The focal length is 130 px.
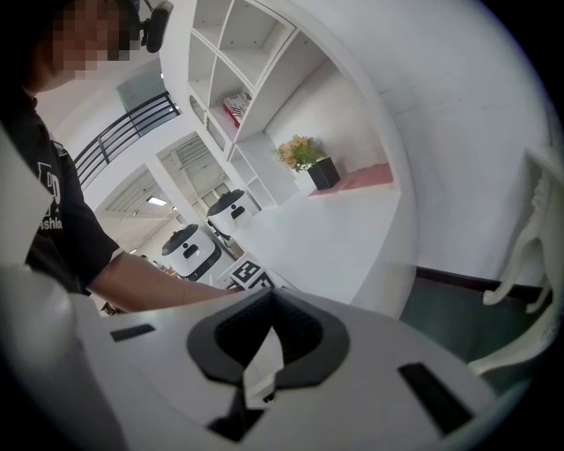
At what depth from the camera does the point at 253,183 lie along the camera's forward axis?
1060 millimetres

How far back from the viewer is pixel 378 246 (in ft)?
0.712

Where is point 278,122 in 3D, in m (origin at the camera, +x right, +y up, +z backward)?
(0.018, 0.611, -0.702)

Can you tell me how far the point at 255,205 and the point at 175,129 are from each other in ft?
6.263

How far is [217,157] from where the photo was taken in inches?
72.03

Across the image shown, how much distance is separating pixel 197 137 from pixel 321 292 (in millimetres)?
2972

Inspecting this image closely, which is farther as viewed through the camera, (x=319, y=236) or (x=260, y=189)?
(x=260, y=189)

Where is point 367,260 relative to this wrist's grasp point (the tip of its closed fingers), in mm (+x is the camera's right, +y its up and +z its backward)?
(174, -16, -107)

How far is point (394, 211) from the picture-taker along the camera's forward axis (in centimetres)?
24.8

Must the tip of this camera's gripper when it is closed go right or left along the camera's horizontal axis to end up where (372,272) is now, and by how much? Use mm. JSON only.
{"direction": "right", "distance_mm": 171}

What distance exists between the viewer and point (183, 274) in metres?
1.155

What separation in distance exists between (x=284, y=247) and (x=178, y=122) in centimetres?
267.0

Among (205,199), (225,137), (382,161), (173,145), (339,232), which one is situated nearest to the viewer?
(339,232)

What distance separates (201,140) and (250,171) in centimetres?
228.8

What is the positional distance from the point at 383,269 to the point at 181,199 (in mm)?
2294

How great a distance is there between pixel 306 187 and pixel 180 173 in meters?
3.458

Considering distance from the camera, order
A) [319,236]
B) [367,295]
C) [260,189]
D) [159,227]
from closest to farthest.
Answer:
1. [367,295]
2. [319,236]
3. [260,189]
4. [159,227]

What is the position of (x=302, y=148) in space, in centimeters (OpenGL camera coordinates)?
(8.9, 24.9, -40.8)

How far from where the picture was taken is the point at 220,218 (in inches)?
54.01

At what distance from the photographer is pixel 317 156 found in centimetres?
42.9

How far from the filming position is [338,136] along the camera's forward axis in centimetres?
51.2

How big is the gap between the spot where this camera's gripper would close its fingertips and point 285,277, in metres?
0.228

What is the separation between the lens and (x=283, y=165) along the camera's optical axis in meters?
0.901

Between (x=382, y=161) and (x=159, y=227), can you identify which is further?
(x=159, y=227)

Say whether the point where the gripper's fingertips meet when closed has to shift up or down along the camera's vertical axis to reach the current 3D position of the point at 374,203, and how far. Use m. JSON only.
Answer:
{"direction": "up", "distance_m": 0.108}

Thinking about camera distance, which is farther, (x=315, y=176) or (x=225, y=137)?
(x=225, y=137)

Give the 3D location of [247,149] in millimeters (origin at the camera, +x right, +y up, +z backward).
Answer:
(-183, 470, -778)
